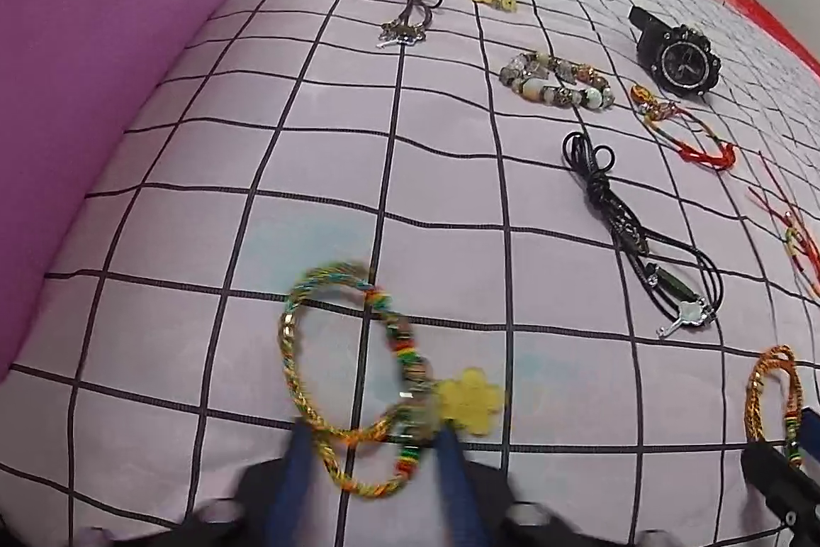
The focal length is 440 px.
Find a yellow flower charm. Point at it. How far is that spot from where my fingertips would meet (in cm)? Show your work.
Where the fingertips would meet: pixel (374, 435), depth: about 13.1 cm
Yellow flower charm: pixel (470, 399), depth: about 12.8 cm
Forward = object depth - fingertip depth = 12.8 - 13.1 = -0.3 cm
Right of the fingertips: about 2.9 cm
Down from the fingertips: about -1.1 cm
Straight-line distance = sqrt(forward^2 + right^2 + down^2) = sqrt((-0.3)^2 + 2.9^2 + (-1.1)^2) = 3.1 cm
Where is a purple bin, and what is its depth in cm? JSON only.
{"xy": [57, 47], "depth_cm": 9.7}
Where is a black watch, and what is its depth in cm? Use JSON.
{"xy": [679, 57], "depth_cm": 21.0}
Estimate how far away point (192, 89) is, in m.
0.177
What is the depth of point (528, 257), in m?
0.149
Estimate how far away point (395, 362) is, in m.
0.132
